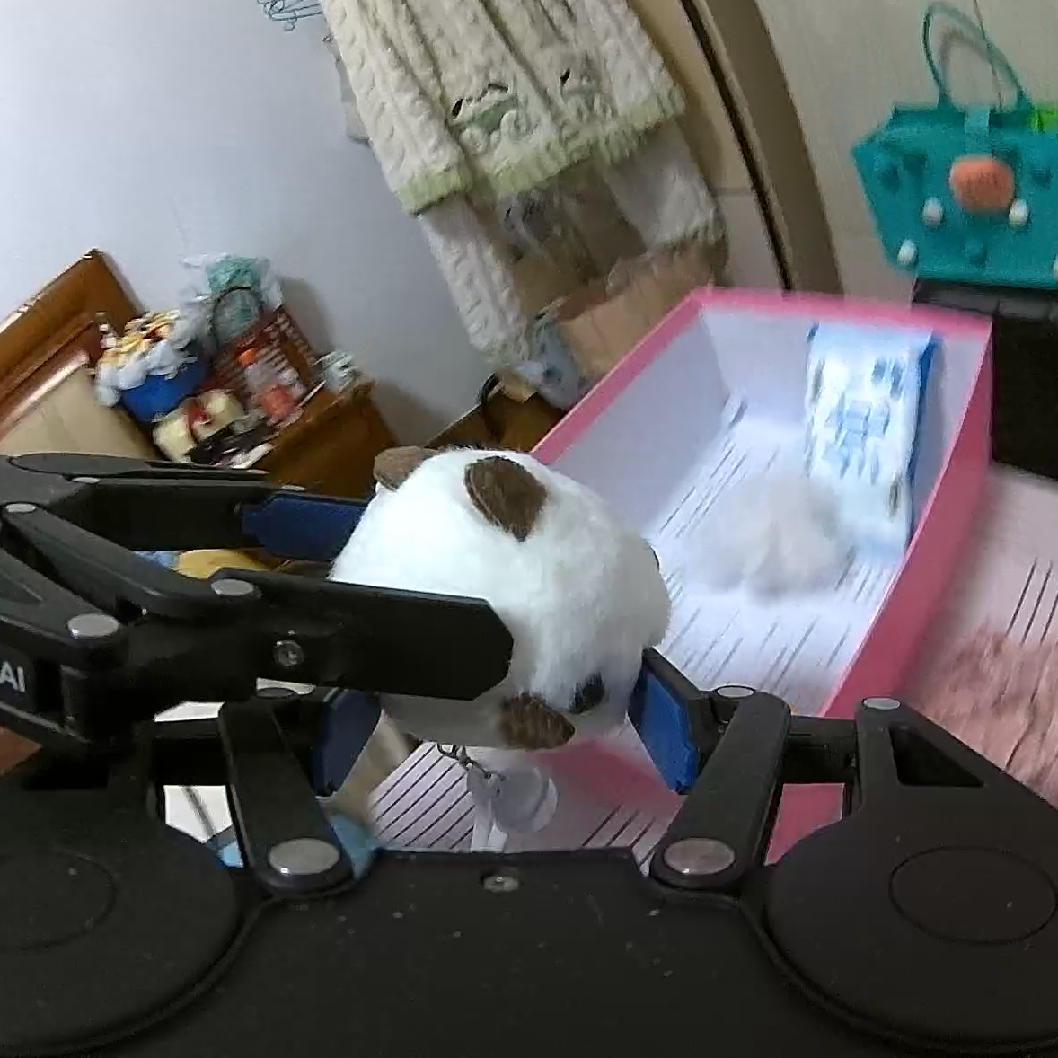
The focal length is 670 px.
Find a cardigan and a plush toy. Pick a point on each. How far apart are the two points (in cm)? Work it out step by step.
Cardigan: pixel (497, 54), depth ~ 88.8 cm
Plush toy: pixel (476, 524), depth ~ 12.0 cm
Difference across the image ~ 73.5 cm
Depth difference = 88.8 - 12.0 = 76.8 cm
Straight-line distance = sqrt(difference across the image**2 + depth difference**2) = sqrt(73.5**2 + 76.8**2) = 106.3 cm
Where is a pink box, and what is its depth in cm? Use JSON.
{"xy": [700, 407], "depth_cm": 43.8}
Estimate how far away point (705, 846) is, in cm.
5.7
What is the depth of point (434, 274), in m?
1.639
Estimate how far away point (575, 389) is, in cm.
147.1
